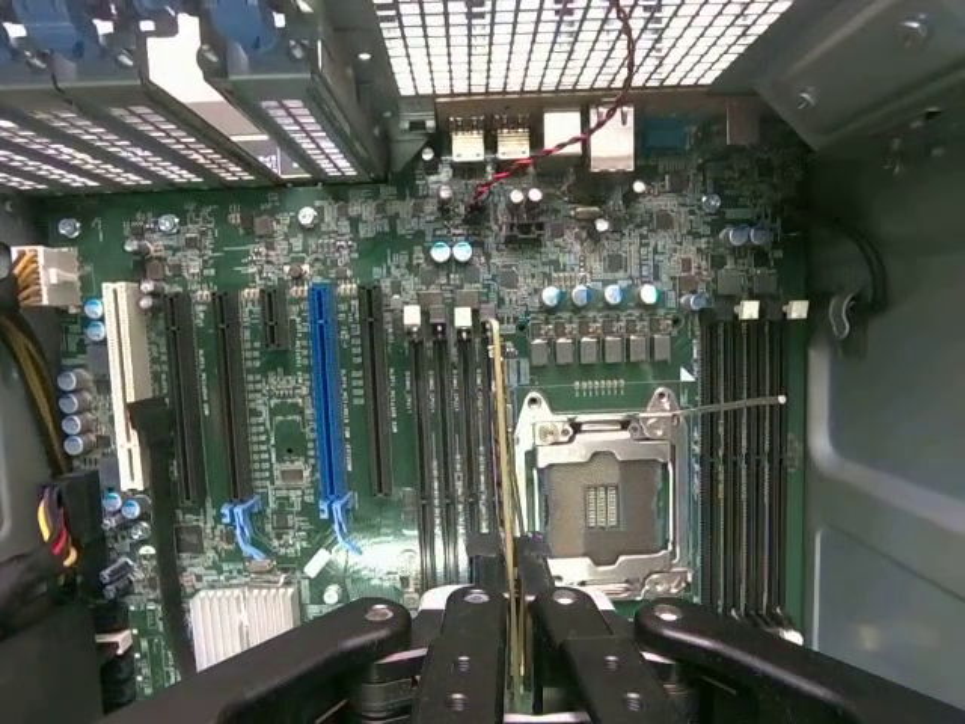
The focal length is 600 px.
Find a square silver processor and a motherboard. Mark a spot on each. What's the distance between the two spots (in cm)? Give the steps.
Square silver processor: pixel (600, 475), depth ~ 26.2 cm
Motherboard: pixel (336, 370), depth ~ 25.5 cm
Gap in the image plane ~ 12.4 cm
Depth gap = 26.2 - 25.5 = 0.7 cm
Total distance = sqrt(gap in the image plane**2 + depth gap**2) = sqrt(12.4**2 + 0.7**2) = 12.4 cm
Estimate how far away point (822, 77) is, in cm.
17.4
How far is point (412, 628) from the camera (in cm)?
10.4
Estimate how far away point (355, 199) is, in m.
0.25
